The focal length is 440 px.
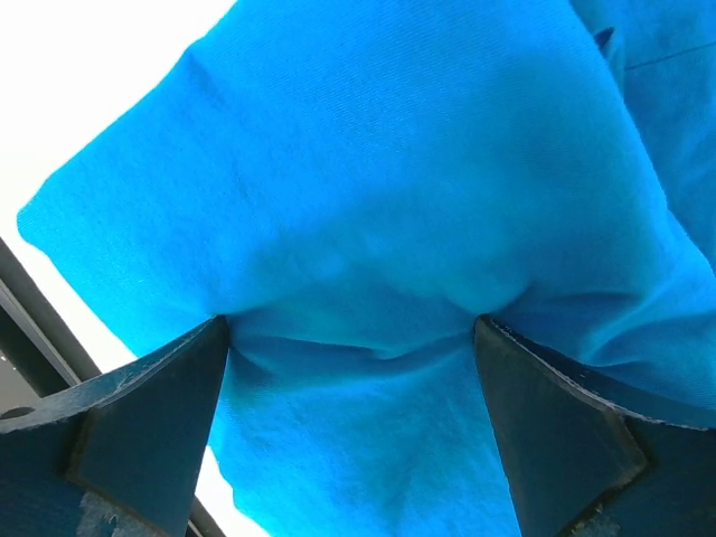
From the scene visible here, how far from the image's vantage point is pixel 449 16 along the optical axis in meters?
0.096

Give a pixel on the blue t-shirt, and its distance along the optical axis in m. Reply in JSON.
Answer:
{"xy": [369, 179], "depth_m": 0.114}

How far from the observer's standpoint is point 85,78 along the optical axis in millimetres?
147

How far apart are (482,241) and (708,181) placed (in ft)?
0.200

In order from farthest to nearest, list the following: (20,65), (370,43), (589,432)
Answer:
(20,65)
(370,43)
(589,432)

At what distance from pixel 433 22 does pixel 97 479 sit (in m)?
0.113

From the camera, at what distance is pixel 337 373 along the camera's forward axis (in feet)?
0.467

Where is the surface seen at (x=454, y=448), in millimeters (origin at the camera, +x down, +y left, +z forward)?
(62, -34, 151)

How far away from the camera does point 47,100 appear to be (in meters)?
0.152

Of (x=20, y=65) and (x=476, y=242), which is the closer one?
(x=476, y=242)

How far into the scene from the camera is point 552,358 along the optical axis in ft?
0.344

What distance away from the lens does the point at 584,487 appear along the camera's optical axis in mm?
80

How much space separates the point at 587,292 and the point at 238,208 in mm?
100

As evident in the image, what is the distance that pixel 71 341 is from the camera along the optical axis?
0.639 ft

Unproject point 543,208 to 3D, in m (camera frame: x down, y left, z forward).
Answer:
(-0.016, -0.049, 0.113)

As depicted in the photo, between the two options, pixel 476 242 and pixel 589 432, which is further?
pixel 476 242

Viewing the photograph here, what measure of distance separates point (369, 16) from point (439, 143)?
33 millimetres

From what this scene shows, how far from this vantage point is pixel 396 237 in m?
0.119
